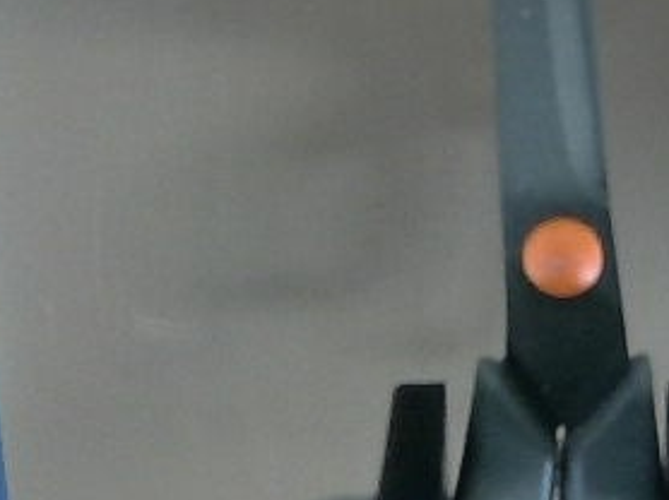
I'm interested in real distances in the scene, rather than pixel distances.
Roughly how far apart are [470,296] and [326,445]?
63mm

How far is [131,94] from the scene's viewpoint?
31.6 centimetres

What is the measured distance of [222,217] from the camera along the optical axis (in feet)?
1.060

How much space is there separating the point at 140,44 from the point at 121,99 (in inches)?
0.66

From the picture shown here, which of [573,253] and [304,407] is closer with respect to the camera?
[573,253]

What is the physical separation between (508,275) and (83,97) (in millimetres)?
203

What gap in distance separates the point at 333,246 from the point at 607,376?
18.3cm

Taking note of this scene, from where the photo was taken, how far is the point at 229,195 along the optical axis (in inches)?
12.64

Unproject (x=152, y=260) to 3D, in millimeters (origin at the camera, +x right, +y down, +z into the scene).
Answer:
(-52, 3, 330)

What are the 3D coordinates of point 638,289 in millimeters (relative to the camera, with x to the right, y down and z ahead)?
(86, 12, 312)

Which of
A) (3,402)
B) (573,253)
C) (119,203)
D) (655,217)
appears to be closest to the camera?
(573,253)

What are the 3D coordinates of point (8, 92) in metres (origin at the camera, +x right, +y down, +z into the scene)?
(-0.090, -0.044, 0.321)

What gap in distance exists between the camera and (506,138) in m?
0.142

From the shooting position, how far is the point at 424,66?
0.302 meters

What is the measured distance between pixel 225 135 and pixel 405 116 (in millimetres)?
51

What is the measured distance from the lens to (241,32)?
1.005 feet

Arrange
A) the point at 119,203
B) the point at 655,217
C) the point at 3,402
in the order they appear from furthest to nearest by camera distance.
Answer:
the point at 3,402 > the point at 119,203 > the point at 655,217

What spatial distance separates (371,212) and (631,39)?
87 millimetres

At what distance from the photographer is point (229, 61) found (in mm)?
309

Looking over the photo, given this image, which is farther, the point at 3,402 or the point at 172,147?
the point at 3,402

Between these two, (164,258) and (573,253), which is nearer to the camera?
(573,253)

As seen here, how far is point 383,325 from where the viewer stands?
12.84 inches

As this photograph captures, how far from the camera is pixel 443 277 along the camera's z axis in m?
0.319
